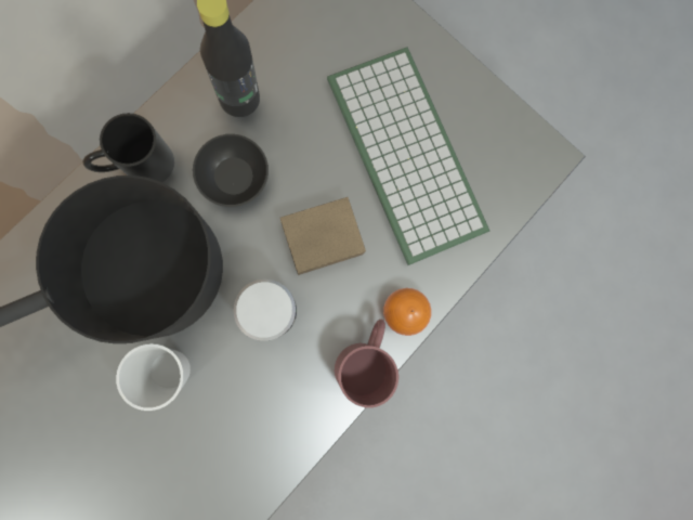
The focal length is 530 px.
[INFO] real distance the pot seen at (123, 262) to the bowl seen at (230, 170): 19cm
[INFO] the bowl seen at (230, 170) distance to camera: 76cm
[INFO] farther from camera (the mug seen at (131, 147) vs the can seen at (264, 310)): The mug
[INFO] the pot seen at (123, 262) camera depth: 73cm
